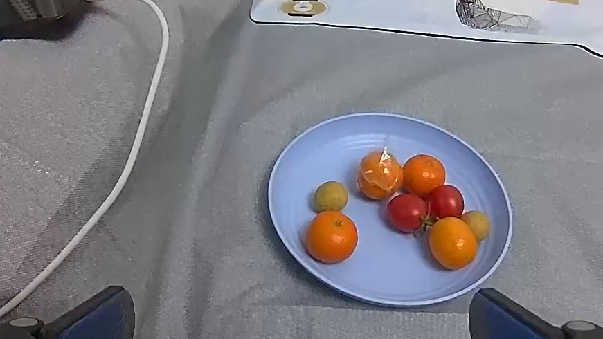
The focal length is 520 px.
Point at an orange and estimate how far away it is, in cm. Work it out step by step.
Pixel: (333, 235)
Endpoints: (319, 261), (343, 214)
Size in pixels = sqrt((343 - 319)**2 + (261 - 214)**2) = 53 px
True size ~ 3.8 cm
Distance = focal length * true size / size in pixels = 520 * 3.8 / 53 = 37.3 cm
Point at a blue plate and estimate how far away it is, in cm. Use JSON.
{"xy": [390, 269], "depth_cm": 37.8}
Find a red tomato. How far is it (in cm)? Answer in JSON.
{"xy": [406, 209], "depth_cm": 39.5}
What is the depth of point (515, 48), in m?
0.60
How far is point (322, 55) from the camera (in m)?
0.58
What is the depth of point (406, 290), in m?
0.36
